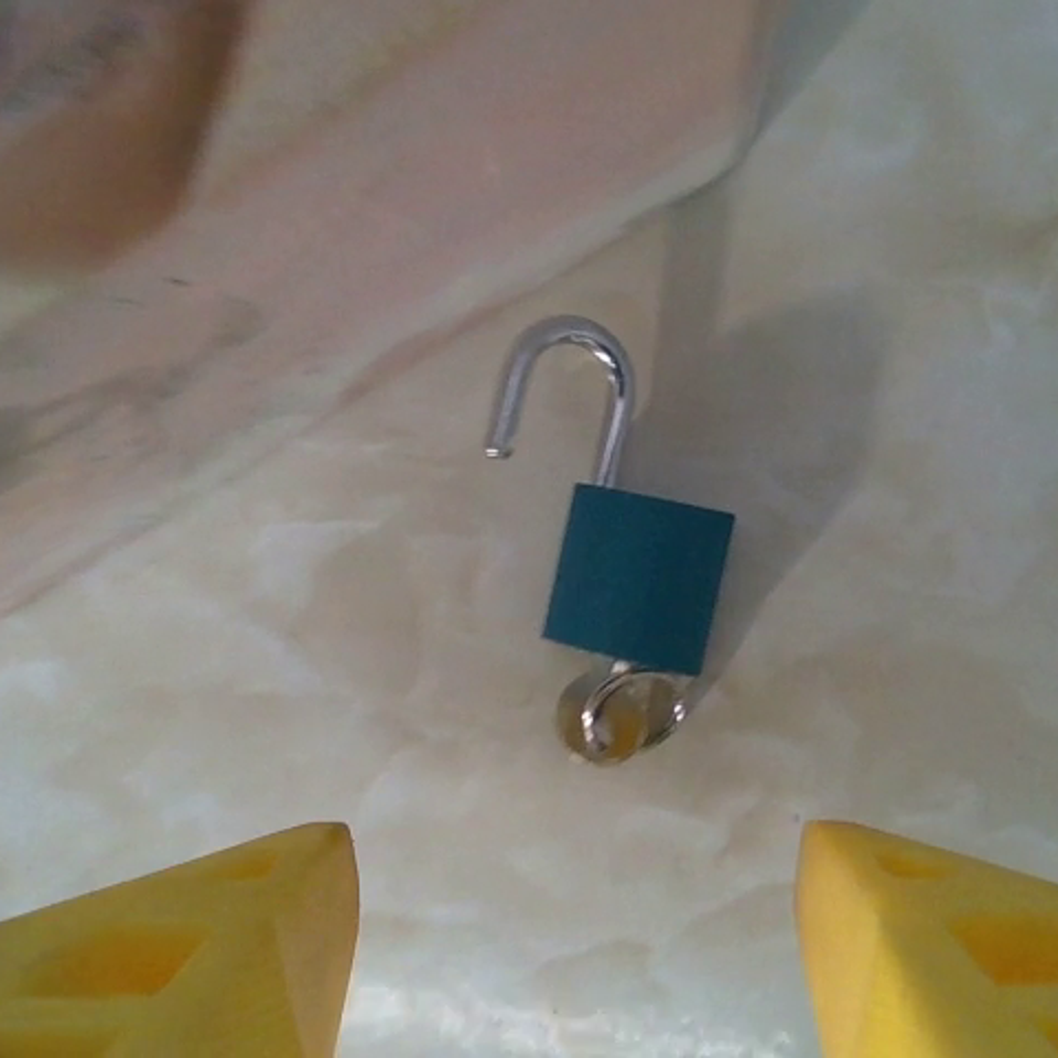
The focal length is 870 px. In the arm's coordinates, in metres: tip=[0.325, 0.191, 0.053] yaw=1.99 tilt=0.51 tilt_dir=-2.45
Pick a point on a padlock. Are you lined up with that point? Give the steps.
Padlock: at (638, 578)
Going straight down, the gripper lands at: (615, 775)
Gap right in the image: about 0.005 m
Gap up in the image: about 0.032 m
Image right, in the arm's axes = (cos(yaw), sin(yaw)) = (cos(1.99), sin(1.99)) = (-0.407, 0.913)
Image up, in the arm's axes = (-sin(yaw), cos(yaw)) = (-0.913, -0.407)
Move = gap right * image right + gap up * image up = 0.005 * (-0.407, 0.913) + 0.032 * (-0.913, -0.407) = (-0.031, -0.008) m
Goal = tip + move = (0.325, 0.191) + (-0.031, -0.008) = (0.294, 0.183) m
Distance to move = sqrt((-0.031)^2 + (-0.008)^2) = 0.032 m
Lined up (within 0.02 m)? 0.032 >= 0.02, so no
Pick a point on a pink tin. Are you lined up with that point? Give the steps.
Pink tin: at (309, 199)
Going straight down, the gripper lands at: (615, 775)
Gap right in the image: about -0.022 m
Gap up in the image: about 0.067 m
Image right, in the arm's axes = (cos(yaw), sin(yaw)) = (cos(1.99), sin(1.99)) = (-0.407, 0.913)
Image up, in the arm's axes = (-sin(yaw), cos(yaw)) = (-0.913, -0.407)
Move = gap right * image right + gap up * image up = -0.022 * (-0.407, 0.913) + 0.067 * (-0.913, -0.407) = (-0.052, -0.047) m
Goal = tip + move = (0.325, 0.191) + (-0.052, -0.047) = (0.273, 0.144) m
Distance to move = sqrt((-0.052)^2 + (-0.047)^2) = 0.070 m
Lined up (within 0.02 m)? 0.070 >= 0.02, so no
